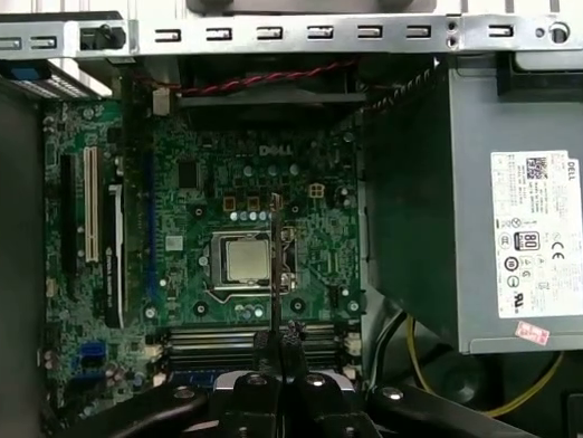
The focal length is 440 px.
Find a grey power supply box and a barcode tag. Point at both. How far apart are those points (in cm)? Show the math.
Grey power supply box: pixel (466, 158), depth ≈ 20.8 cm
Barcode tag: pixel (535, 183), depth ≈ 20.8 cm
Offset in the image plane ≈ 3.5 cm
Depth offset = 20.8 − 20.8 = 0.0 cm
Straight-line distance = √(offset in the image plane² + depth offset²) = √(3.5² + 0.0²) = 3.5 cm
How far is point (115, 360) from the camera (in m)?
0.34
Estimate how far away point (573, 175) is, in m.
0.21
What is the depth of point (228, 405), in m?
0.10
